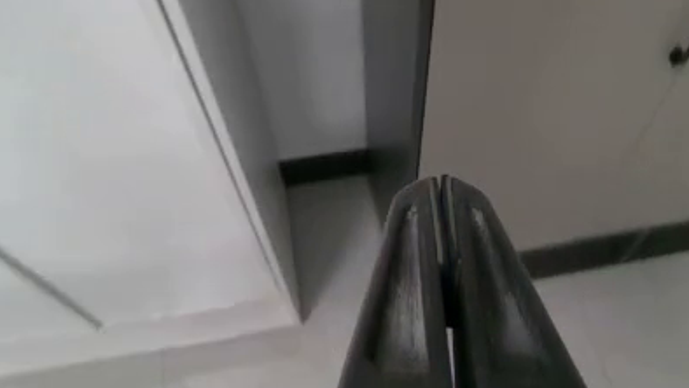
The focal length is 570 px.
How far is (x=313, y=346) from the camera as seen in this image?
97.3 cm

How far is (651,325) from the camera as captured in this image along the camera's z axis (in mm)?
995

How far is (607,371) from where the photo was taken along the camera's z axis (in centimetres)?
96.0

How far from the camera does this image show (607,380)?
3.123 ft

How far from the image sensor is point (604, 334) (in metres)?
0.988

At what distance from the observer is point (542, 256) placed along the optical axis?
947mm

